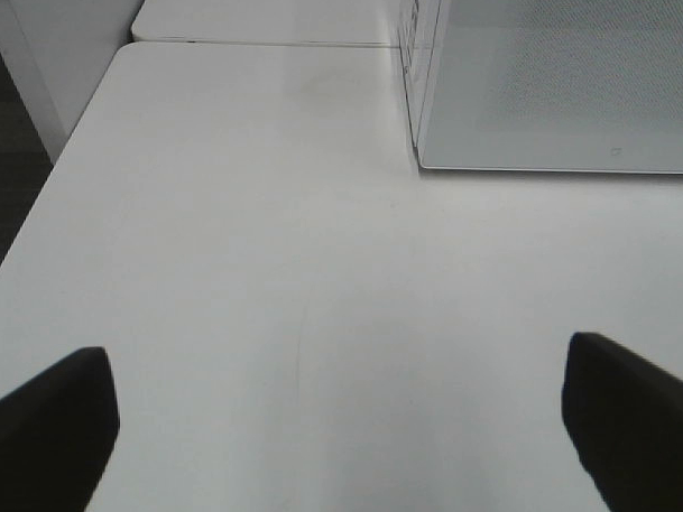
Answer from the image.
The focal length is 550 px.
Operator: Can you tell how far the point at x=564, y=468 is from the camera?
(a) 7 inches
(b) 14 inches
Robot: b
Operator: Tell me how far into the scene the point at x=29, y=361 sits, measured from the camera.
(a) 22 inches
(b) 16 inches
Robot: b
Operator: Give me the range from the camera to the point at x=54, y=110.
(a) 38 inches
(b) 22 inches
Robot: b
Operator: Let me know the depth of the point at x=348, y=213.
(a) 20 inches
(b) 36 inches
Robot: a
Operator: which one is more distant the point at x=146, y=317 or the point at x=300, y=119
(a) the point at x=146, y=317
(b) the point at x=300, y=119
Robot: b
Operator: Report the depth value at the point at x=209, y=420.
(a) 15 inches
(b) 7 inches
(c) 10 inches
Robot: a
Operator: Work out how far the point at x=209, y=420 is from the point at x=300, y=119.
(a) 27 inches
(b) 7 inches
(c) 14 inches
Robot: c
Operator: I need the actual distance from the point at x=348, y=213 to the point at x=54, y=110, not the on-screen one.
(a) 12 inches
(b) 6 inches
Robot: a
